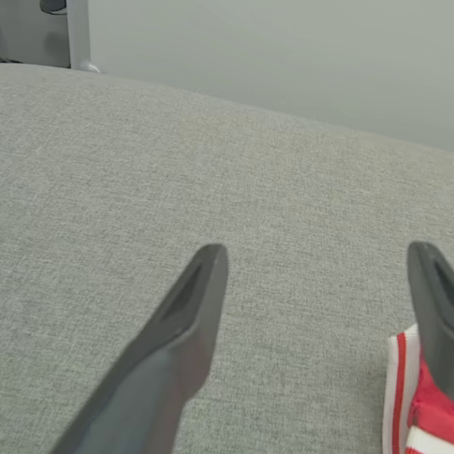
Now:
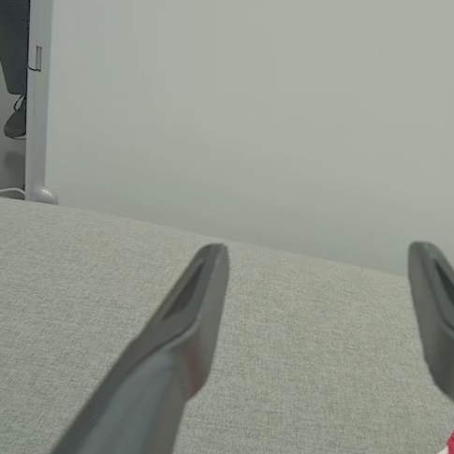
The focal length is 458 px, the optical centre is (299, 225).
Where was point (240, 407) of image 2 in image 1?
[334, 295]
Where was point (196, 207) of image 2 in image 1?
[252, 84]
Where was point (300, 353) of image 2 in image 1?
[394, 239]
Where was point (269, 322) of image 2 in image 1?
[355, 204]
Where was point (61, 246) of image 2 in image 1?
[119, 117]
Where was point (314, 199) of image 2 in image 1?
[386, 75]
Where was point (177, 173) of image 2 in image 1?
[232, 44]
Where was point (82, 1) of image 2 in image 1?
out of view
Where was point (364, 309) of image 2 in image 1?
out of view
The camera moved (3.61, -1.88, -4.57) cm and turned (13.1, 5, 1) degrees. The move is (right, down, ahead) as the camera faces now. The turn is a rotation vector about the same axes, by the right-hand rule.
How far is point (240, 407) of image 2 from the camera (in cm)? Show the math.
Same point in image 1: (334, 295)
Lens distortion: small
With the camera's turn undone = (334, 295) rotated by (-13.1, -5, -1) degrees = (297, 407)
Shift in x = 297 − 240 = 57 px
Pixels from centre = 297 − 299 = -2 px
Depth = (focal length × move right − pixels from centre × move ahead) ÷ shift = (458 × 3.61 − (-2) × (-4.57)) ÷ 57 = (1653.38 − 9.14) ÷ 57 = 1644.24 ÷ 57 = 28.8 cm
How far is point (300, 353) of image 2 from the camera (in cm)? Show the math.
Same point in image 1: (394, 239)
Lens distortion: small
With the camera's turn undone = (394, 239) rotated by (-13.1, -5, -1) degrees = (356, 344)
Shift in x = 356 − 300 = 56 px
Pixels from centre = 356 − 299 = 57 px
Depth = (focal length × move right − pixels from centre × move ahead) ÷ shift = (458 × 3.61 − 57 × (-4.57)) ÷ 56 = (1653.38 − (-260.49)) ÷ 56 = 1913.87 ÷ 56 = 34.2 cm
